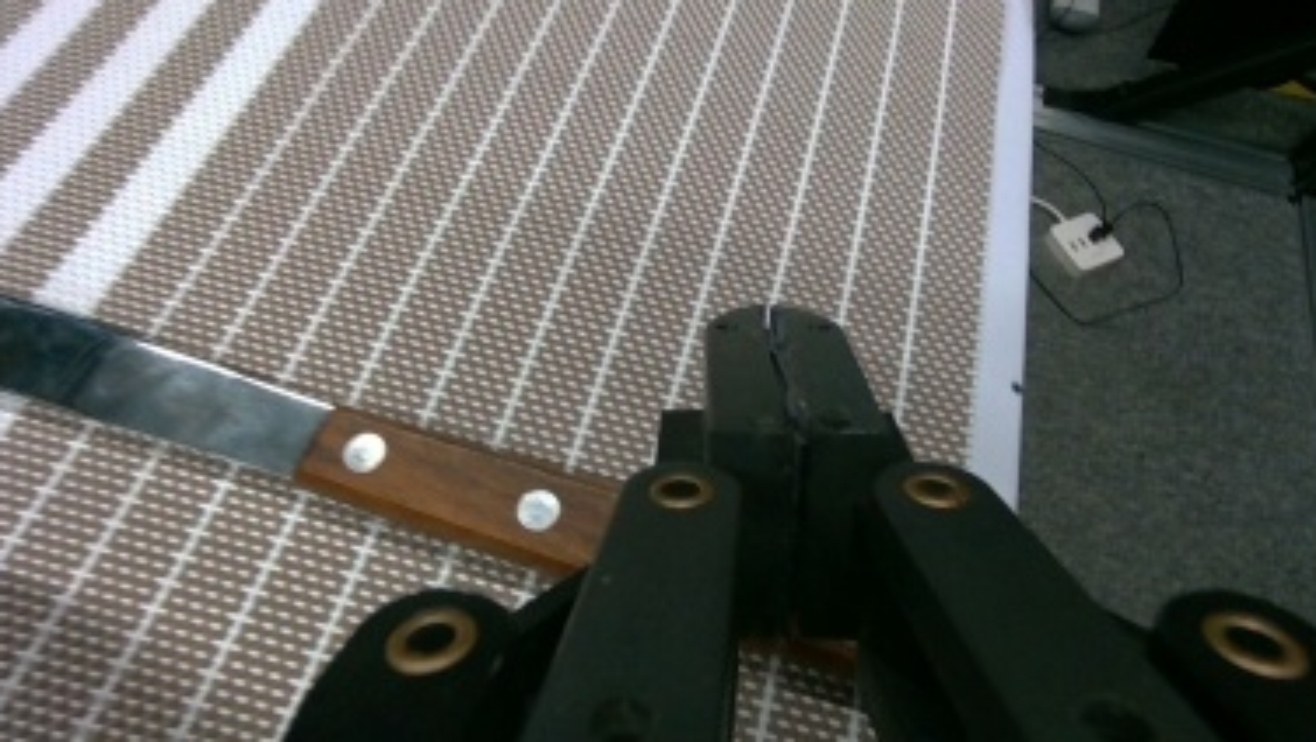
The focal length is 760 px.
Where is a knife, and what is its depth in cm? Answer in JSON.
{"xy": [470, 491], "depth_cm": 11.1}
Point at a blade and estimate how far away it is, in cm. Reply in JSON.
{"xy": [40, 351], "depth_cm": 12.4}
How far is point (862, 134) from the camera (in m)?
0.162
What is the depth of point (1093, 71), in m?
1.117
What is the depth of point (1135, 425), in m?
0.855
